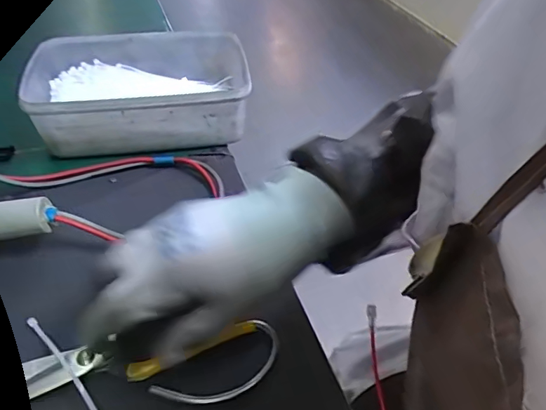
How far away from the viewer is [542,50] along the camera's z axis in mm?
179

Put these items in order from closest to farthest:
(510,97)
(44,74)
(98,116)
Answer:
1. (510,97)
2. (98,116)
3. (44,74)

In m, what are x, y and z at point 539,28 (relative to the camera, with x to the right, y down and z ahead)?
(0.102, -0.068, 0.182)

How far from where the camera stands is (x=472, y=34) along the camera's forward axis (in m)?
0.221

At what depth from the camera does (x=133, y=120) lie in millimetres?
466

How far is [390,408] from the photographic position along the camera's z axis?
332 millimetres

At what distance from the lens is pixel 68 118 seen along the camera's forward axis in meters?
0.451

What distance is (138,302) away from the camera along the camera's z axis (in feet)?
0.844

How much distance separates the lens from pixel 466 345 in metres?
0.174

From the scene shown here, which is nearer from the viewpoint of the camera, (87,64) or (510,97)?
(510,97)

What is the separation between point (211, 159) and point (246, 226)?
0.733 feet

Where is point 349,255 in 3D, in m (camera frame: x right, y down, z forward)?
(0.049, 0.032, 0.302)

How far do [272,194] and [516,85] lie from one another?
0.144 m

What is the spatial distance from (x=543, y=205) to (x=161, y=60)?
1.640 ft

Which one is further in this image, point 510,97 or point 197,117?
point 197,117

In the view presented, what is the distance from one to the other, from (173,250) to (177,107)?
23.4cm

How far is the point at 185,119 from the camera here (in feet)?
1.553

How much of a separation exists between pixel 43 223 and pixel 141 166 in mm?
123

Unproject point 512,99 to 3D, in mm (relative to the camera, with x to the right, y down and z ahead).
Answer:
(94, -41, 185)

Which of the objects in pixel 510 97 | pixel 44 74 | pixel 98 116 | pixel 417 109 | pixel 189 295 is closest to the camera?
pixel 510 97

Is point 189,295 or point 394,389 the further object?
point 394,389

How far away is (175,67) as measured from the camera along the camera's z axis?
1.928 ft
